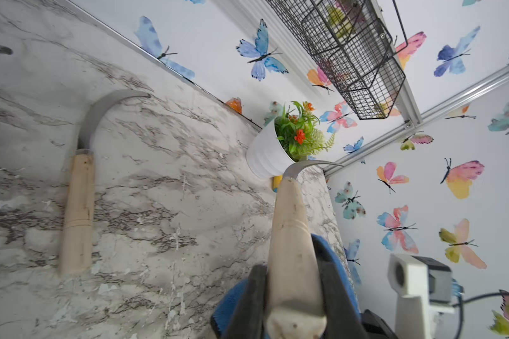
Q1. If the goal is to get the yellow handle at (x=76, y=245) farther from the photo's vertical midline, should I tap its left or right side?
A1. right

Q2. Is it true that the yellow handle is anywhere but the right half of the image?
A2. yes

